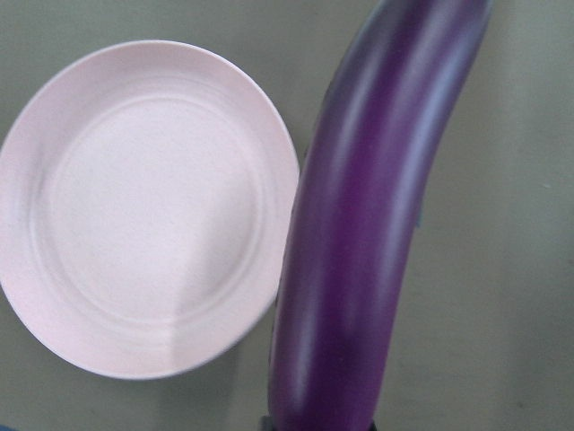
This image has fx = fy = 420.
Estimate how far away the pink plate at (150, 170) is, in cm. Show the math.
Actual span ~ 23.6 cm
Opposite edges: (149, 41), (149, 377)
Span in pixels = 377 - 41 = 336 px
Depth = focal length * actual span / span in pixels = 420 * 23.6 / 336 = 29.5 cm
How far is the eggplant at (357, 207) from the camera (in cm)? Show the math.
Actual span ~ 3.0 cm
Opposite edges: (298, 191), (414, 224)
Span in pixels = sqrt((414 - 298)**2 + (224 - 191)**2) = 121 px
Depth = focal length * actual span / span in pixels = 420 * 3.0 / 121 = 10.4 cm
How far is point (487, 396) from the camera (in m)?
0.257
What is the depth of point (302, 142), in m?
0.301
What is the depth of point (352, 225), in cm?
10.0
